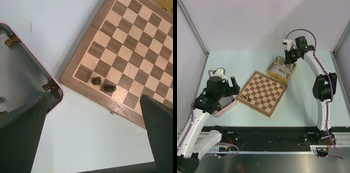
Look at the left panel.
Does the board seen at (135, 54) lie left or right of the jaws?
(A) right (B) left
(A)
Is the tool tip left of the pink tin seen at (8, 62)?
(A) Yes (B) No
(B)
How far ahead, along the approach direction, is the board seen at (135, 54) from the gripper fingers?
(A) 5.1 in (B) 11.0 in (C) 7.5 in (D) 3.5 in
(C)
